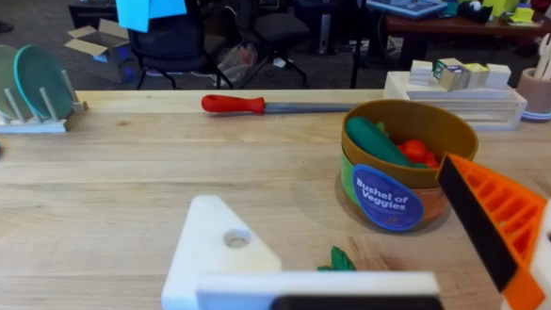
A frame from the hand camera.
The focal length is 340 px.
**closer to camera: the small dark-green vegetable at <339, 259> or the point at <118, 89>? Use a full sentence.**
Between the small dark-green vegetable at <339, 259> and the point at <118, 89>, the one that comes first in depth is the small dark-green vegetable at <339, 259>.

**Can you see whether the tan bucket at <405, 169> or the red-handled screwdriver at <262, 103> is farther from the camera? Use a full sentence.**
Between the red-handled screwdriver at <262, 103> and the tan bucket at <405, 169>, the one that lies farther from the camera is the red-handled screwdriver.

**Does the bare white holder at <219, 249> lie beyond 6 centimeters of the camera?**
Yes.

